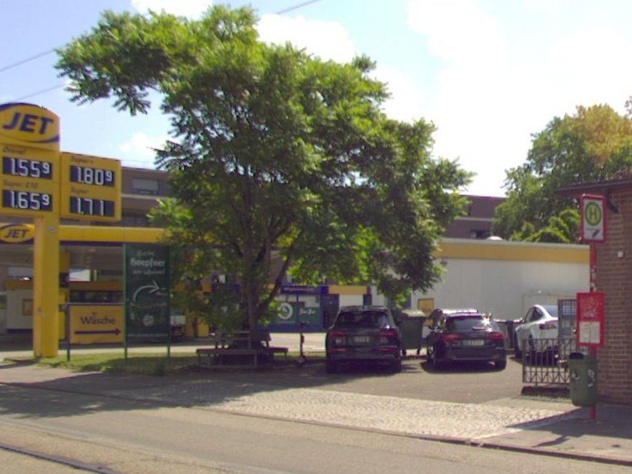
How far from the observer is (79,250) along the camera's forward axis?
45738mm

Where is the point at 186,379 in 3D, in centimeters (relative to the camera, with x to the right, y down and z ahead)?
(-291, 319, 1963)

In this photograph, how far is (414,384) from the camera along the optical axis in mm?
16747

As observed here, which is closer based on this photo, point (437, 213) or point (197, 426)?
point (197, 426)

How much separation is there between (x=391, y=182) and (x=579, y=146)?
148 feet

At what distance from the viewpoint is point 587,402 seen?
1074 centimetres

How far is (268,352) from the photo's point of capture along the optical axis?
21570 millimetres

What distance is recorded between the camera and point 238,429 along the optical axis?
11.5 meters

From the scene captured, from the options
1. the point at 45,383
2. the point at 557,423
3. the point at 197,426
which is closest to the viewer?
the point at 557,423

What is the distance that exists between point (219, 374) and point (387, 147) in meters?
6.79

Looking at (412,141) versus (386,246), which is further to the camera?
(386,246)

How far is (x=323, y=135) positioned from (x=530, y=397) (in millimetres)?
9555

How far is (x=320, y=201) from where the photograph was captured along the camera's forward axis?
709 inches

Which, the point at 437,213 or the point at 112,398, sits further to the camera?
the point at 437,213

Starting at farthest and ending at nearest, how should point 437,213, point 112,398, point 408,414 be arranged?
1. point 437,213
2. point 112,398
3. point 408,414

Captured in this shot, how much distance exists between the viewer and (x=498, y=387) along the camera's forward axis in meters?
15.5

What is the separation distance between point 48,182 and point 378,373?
45.9 feet

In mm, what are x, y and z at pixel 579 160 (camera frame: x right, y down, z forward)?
(20329, -5825, 62787)

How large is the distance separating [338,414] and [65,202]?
18.5 metres

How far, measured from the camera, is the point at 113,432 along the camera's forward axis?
11314 millimetres

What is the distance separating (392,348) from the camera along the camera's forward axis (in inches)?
784

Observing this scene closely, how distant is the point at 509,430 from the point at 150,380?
11.3 meters

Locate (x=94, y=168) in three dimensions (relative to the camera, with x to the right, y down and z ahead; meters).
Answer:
(-7.26, -2.16, 29.75)
